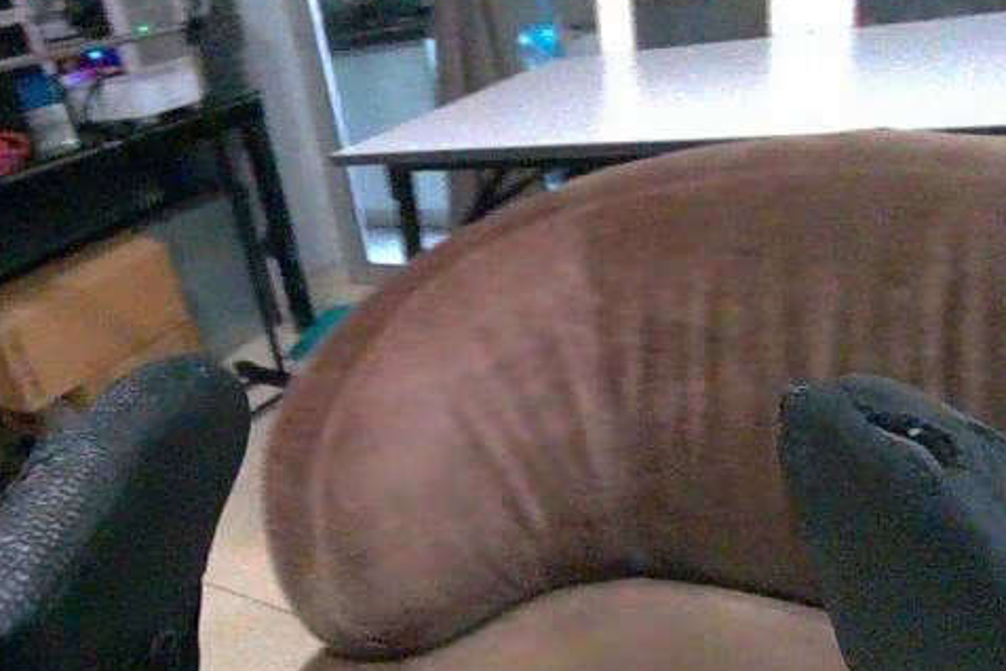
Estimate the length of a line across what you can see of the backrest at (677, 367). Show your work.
Actual span ≈ 38.0 cm
Endpoints: (651, 162), (705, 580)
Span in pixels = √((705 - 651)² + (580 - 162)²) = 421 px
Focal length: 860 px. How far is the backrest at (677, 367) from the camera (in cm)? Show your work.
Distance from the camera = focal length × actual span / span in pixels = 860 × 38.0 / 421 = 77.6 cm
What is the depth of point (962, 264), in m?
0.62
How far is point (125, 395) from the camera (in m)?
0.08
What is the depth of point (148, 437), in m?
0.07
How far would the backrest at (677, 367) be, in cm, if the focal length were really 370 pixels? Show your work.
Distance from the camera = focal length × actual span / span in pixels = 370 × 38.0 / 421 = 33.4 cm
